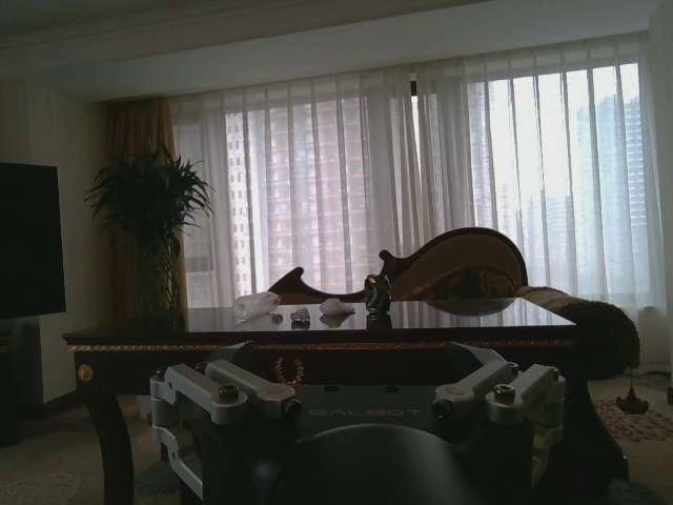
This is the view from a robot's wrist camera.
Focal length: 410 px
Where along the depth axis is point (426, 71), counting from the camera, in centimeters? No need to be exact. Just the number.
306

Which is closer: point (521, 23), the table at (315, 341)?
table at (315, 341)

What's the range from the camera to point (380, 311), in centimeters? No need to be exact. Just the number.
105

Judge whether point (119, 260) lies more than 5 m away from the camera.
no

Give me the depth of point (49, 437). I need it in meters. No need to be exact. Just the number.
2.40

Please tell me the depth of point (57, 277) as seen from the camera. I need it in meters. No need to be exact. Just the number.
2.58

